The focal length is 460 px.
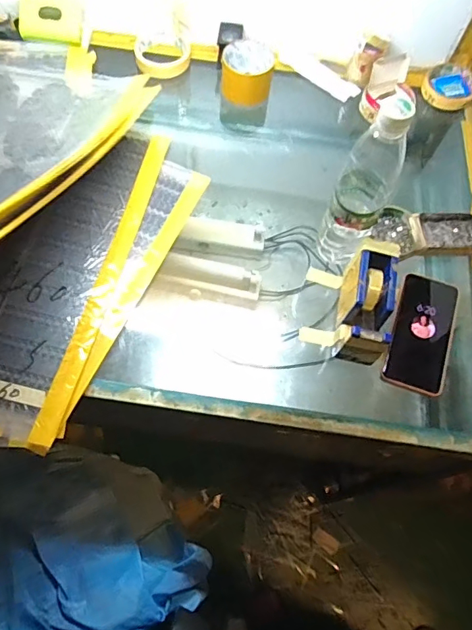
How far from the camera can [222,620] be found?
1.098m

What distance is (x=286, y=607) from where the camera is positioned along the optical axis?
112.7cm

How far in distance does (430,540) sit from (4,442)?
1.059m

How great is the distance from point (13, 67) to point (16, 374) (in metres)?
0.543

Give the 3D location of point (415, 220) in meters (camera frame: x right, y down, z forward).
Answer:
(0.250, -0.131, 0.678)

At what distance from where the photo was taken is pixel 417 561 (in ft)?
3.757

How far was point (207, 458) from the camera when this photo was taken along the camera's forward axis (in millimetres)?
1226

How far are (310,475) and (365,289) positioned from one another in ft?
2.745

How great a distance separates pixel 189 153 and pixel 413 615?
4.388 ft

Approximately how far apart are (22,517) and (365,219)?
0.667 m

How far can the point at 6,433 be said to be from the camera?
0.514 m

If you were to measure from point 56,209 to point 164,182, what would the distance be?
16.1 cm

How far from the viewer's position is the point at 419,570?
1141 millimetres

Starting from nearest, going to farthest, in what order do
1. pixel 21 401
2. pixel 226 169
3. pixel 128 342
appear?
pixel 21 401 < pixel 128 342 < pixel 226 169

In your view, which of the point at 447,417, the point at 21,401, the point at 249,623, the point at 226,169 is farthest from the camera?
the point at 226,169

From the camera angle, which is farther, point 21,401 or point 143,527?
point 143,527

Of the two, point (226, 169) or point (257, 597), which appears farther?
point (226, 169)

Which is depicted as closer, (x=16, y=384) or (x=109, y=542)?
(x=16, y=384)

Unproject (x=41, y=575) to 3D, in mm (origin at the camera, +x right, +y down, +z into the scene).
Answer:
(-302, 403, 669)

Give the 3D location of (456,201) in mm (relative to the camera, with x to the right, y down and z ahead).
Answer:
(396, -202, 877)

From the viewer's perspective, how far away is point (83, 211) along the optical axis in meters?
0.658

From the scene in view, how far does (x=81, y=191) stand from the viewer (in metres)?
0.674

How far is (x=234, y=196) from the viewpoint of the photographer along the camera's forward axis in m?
0.935
